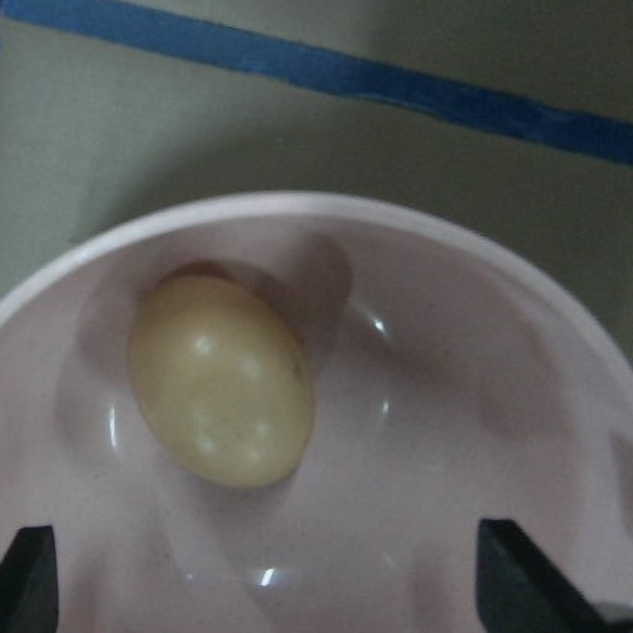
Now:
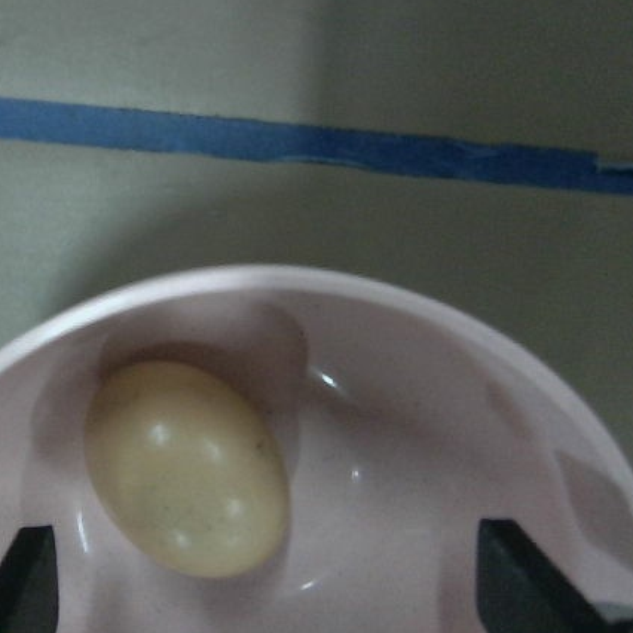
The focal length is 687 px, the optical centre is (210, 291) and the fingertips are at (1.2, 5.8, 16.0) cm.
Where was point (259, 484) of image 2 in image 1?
[289, 404]
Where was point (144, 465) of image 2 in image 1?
[182, 373]
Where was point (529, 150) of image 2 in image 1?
[602, 122]
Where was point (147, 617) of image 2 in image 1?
[160, 514]
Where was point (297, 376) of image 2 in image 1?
[338, 310]
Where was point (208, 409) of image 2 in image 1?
[250, 329]
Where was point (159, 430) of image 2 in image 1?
[201, 342]
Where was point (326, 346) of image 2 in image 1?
[371, 285]
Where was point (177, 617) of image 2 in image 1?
[186, 519]
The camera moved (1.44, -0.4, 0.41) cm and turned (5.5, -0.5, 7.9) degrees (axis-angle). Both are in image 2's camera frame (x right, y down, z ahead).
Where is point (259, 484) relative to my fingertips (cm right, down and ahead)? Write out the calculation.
Same point in image 1: (289, 404)
Lens distortion: small
Corrected for the turn = (289, 404) rotated by (-5.5, 0.5, -7.9) degrees = (316, 460)
Parallax in x = 316 − 259 = 57 px
Pixels from centre = 316 − 210 = 106 px
Depth = (focal length × move right − pixels from centre × move ahead) ÷ parallax = (687 × 1.44 − 106 × 0.41) ÷ 57 = (989.28 − 43.46) ÷ 57 = 945.82 ÷ 57 = 16.6 cm
Right of the camera = (x − centre x) × depth ÷ focal length = (259 − 210) × 16.6 ÷ 687 = 1.2 cm
Down from the camera = (y − centre y) × depth ÷ focal length = (484 − 291) × 16.6 ÷ 687 = 4.7 cm
Offset = (right, down, depth) − fingertips = (1.2, 4.7, 16.6) − (1.2, 5.8, 16.0) = (0.0, -1.1, 0.6) cm
Between the fingers? maybe
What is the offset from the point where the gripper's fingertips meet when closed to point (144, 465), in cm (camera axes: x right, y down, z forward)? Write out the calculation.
Same point in image 1: (182, 373)
Lens distortion: small
Corrected for the turn = (182, 373) rotated by (-5.5, 0.5, -7.9) degrees = (204, 443)
Parallax in x = 204 − 144 = 60 px
Pixels from centre = 204 − 210 = -6 px
Depth = (focal length × move right − pixels from centre × move ahead) ÷ parallax = (687 × 1.44 − (-6) × 0.41) ÷ 60 = (989.28 − (-2.46)) ÷ 60 = 991.74 ÷ 60 = 16.5 cm
Right of the camera = (x − centre x) × depth ÷ focal length = (144 − 210) × 16.5 ÷ 687 = -1.6 cm
Down from the camera = (y − centre y) × depth ÷ focal length = (465 − 291) × 16.5 ÷ 687 = 4.2 cm
Offset = (right, down, depth) − fingertips = (-1.6, 4.2, 16.5) − (1.2, 5.8, 16.0) = (-2.8, -1.6, 0.5) cm
Between the fingers? maybe
